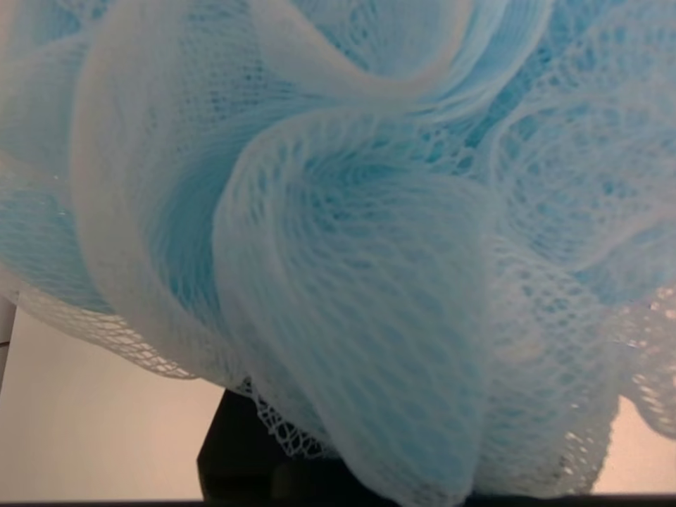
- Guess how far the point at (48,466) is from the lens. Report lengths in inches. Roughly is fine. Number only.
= 11
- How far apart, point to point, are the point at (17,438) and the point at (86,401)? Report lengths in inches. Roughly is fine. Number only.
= 2
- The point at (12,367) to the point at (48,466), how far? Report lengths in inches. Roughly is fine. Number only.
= 3
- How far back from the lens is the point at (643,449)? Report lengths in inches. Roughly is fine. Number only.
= 11
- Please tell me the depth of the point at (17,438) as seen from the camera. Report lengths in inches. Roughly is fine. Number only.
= 12
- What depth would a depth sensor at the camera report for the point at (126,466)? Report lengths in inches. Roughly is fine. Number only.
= 11
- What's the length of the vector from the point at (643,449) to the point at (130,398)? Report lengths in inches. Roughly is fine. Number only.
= 13
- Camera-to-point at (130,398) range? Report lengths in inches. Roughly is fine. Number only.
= 11
